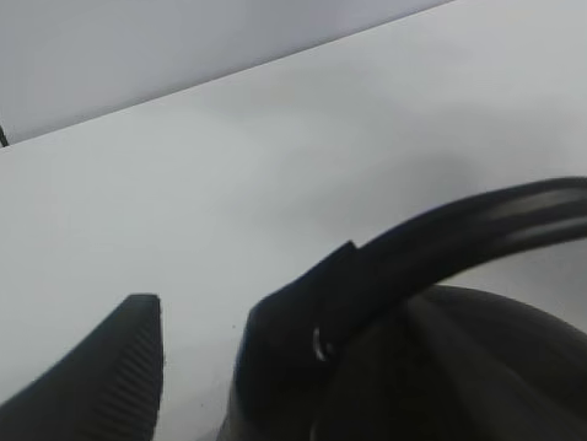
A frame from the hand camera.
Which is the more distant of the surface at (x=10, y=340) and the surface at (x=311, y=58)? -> the surface at (x=311, y=58)
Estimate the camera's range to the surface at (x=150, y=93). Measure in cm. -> 41.7 cm
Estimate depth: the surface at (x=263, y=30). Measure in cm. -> 42.8 cm
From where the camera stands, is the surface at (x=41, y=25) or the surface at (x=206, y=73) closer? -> the surface at (x=41, y=25)
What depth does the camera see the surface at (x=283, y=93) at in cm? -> 41.2 cm
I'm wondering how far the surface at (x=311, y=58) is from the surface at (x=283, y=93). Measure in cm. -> 5.2 cm
